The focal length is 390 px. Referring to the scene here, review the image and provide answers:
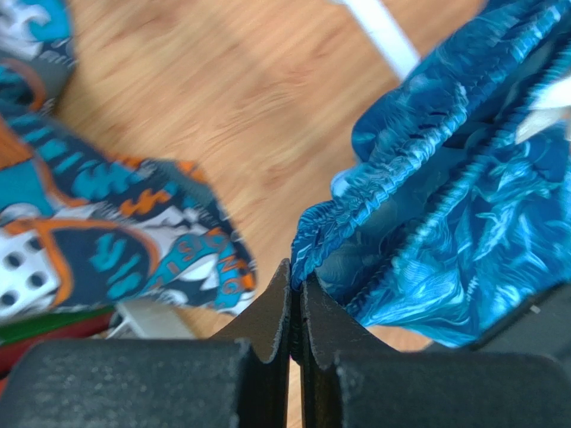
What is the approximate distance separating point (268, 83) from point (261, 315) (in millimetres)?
454

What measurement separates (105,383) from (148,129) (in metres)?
0.537

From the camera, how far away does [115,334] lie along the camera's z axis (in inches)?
16.28

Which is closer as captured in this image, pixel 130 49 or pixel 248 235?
pixel 248 235

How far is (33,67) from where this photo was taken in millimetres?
481

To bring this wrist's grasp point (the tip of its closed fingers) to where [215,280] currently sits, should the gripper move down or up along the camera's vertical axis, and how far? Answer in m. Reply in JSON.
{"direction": "down", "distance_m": 0.055}

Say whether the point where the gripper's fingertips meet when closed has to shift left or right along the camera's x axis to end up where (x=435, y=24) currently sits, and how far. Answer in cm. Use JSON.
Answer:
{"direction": "right", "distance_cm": 17.9}

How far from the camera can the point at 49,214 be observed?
365 mm

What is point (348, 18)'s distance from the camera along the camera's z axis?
487mm

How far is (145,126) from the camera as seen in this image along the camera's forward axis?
527mm

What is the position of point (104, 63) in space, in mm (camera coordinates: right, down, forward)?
(-251, -209, 546)

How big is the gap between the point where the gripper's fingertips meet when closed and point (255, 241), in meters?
0.342

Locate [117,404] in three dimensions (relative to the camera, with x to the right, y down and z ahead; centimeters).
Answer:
(-1.3, 1.5, 3.1)

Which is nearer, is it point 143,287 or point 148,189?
point 143,287

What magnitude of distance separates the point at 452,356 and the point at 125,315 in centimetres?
43.2

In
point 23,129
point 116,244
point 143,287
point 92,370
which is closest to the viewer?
point 92,370

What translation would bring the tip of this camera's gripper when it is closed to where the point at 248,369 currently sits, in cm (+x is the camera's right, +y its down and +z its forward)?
(-0.8, -0.5, -11.1)

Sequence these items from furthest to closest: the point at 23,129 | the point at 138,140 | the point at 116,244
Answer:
the point at 138,140, the point at 23,129, the point at 116,244

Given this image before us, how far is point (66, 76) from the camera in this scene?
53.0cm

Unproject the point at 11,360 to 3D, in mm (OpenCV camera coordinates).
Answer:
(-202, 108, 287)

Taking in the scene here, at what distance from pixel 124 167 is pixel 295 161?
0.208 m

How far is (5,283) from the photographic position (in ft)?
0.805

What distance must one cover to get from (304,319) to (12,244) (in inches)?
9.70

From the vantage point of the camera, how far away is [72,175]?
1.369 feet

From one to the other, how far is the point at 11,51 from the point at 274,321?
1.889 feet

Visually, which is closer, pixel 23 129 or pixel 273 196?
pixel 23 129

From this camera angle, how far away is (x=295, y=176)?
48.5 centimetres
